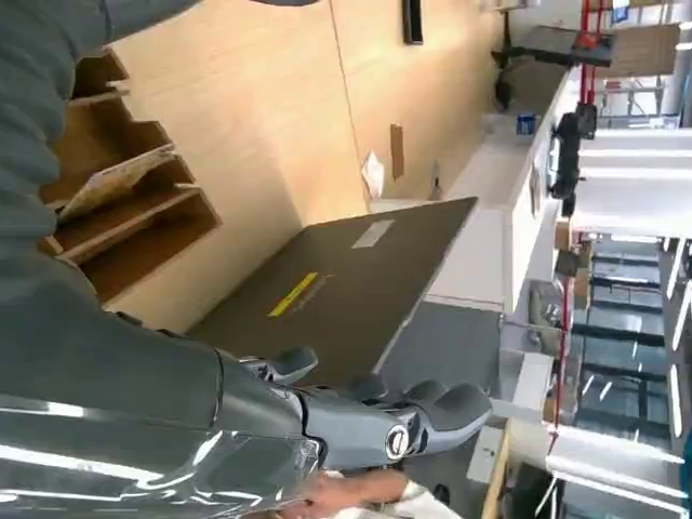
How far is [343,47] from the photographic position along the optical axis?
0.705 m

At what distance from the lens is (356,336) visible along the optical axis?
1.193 ft

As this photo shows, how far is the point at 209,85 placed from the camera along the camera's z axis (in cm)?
48.5

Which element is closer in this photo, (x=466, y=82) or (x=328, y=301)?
(x=328, y=301)

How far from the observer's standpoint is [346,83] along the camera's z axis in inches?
28.80

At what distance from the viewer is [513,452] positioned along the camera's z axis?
289.2cm

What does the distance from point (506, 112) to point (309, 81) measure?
1359 mm

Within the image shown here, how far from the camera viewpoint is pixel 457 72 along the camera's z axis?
1265mm

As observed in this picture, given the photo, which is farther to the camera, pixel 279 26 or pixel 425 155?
pixel 425 155

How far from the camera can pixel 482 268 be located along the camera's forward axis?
82.6 centimetres

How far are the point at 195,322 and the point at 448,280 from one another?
0.494 metres

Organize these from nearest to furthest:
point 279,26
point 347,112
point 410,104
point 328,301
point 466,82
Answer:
1. point 328,301
2. point 279,26
3. point 347,112
4. point 410,104
5. point 466,82

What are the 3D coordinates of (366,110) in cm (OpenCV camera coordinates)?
(3.5, -25.6, 80.6)

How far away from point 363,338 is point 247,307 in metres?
0.184

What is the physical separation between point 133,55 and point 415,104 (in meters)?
0.715

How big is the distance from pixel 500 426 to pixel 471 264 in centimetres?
236.9

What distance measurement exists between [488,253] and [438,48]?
56.0cm

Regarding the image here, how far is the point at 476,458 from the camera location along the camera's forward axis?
8.942 ft

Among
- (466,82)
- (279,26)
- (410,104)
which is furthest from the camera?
(466,82)

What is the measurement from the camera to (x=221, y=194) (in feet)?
1.717

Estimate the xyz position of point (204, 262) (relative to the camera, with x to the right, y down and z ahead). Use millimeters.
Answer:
(-153, 3, 519)

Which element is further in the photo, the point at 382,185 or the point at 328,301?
the point at 382,185

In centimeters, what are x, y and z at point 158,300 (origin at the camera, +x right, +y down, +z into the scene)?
(-18.4, 4.0, 46.9)
